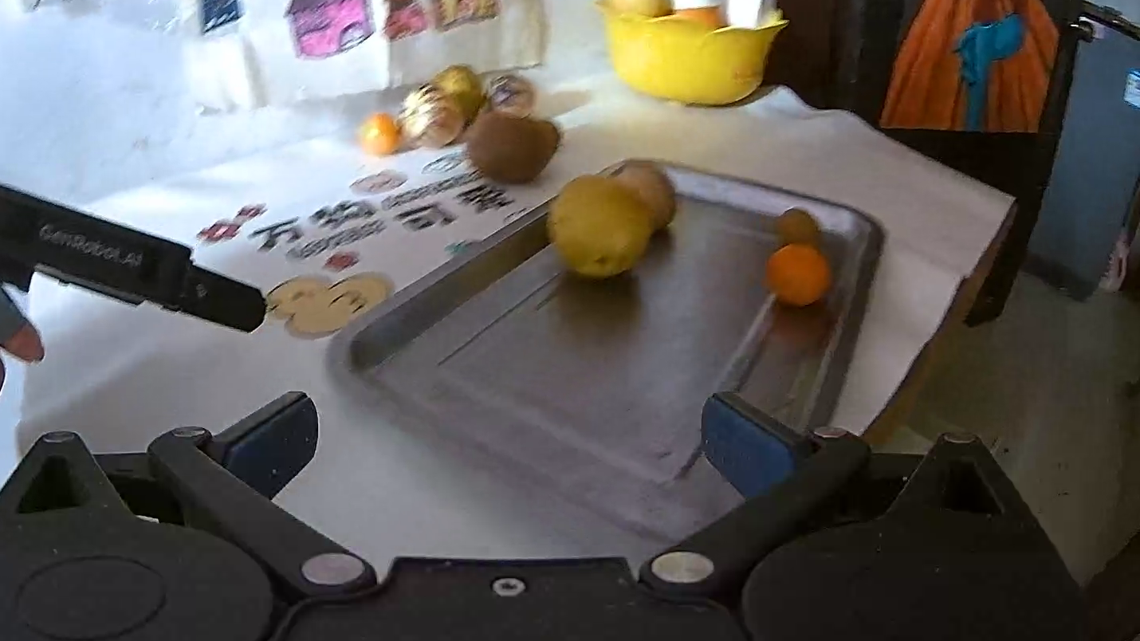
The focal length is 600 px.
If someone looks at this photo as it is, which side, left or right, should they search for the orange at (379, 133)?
Left
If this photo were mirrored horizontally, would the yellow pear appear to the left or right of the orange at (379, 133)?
Left
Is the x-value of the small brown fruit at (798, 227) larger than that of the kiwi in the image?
Yes
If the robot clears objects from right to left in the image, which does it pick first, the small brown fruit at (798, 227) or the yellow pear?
The small brown fruit
